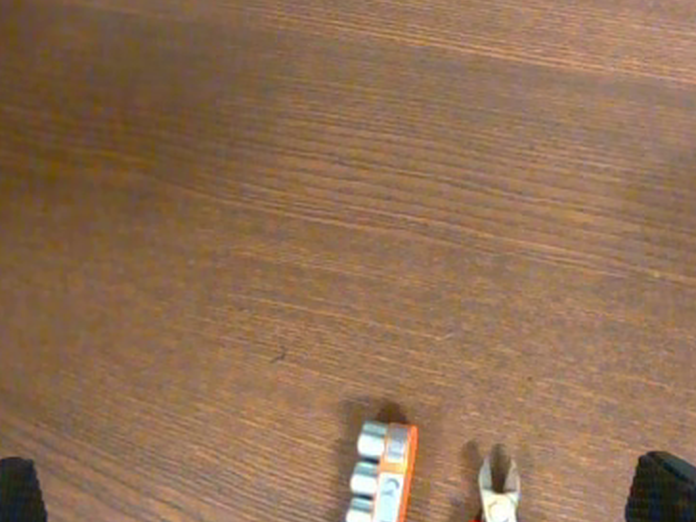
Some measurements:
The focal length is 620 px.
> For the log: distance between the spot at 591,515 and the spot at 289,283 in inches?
I get 6.5 inches.
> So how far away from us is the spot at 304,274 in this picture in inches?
The spot at 304,274 sits about 11.9 inches away.
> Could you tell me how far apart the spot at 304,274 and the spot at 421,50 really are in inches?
Roughly 5.4 inches in a straight line.
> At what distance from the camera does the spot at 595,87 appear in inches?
I'd say 12.3 inches.
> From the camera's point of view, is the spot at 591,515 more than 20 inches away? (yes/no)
no
